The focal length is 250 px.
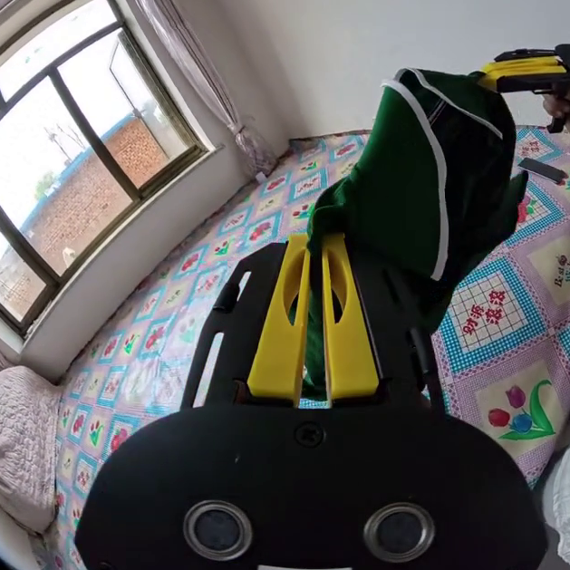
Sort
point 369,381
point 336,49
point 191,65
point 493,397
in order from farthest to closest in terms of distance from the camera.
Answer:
point 191,65 > point 336,49 > point 493,397 > point 369,381

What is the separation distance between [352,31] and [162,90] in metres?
1.514

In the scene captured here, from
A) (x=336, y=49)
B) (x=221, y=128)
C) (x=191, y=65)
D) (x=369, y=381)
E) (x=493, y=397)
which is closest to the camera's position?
(x=369, y=381)

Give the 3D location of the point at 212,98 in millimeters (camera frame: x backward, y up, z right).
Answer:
(-1528, 1347, -589)

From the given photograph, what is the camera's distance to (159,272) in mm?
1904

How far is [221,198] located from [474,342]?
2.079 meters

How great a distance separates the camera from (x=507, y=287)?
55.2cm

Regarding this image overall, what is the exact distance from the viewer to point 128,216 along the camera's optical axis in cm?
183.3

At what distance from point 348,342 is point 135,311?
198.0cm

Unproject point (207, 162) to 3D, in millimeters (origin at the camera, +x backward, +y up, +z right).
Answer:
(-1867, 963, -652)

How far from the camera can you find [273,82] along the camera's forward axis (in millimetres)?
1653

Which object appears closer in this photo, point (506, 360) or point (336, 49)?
point (506, 360)

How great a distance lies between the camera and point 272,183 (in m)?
1.899

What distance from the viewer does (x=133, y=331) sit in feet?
5.066

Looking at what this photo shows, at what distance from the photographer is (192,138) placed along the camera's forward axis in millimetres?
1891

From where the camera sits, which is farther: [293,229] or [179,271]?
[179,271]

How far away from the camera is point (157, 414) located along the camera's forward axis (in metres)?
0.997

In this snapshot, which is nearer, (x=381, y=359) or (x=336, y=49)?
(x=381, y=359)

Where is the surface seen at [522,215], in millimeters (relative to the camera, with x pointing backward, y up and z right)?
(-617, 209, 830)

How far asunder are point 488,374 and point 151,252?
7.078 ft

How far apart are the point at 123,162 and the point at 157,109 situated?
1.740 feet

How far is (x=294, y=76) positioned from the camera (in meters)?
1.481

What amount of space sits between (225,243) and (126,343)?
945mm
